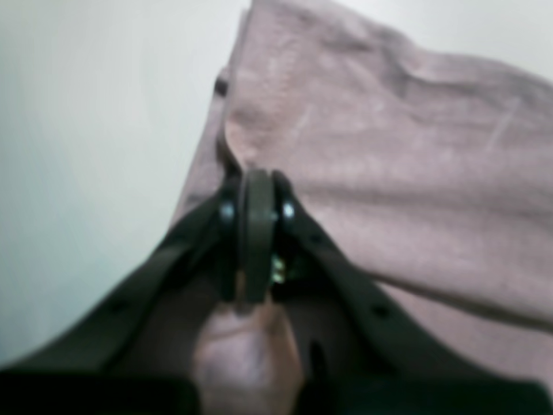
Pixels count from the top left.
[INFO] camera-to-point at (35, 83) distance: 110 mm
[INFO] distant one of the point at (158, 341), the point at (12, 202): The point at (12, 202)
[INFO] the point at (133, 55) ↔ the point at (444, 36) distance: 119 mm
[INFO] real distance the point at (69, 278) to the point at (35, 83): 75 mm
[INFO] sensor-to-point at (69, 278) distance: 114 mm
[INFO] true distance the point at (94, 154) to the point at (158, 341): 80 mm
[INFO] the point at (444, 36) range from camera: 127 mm
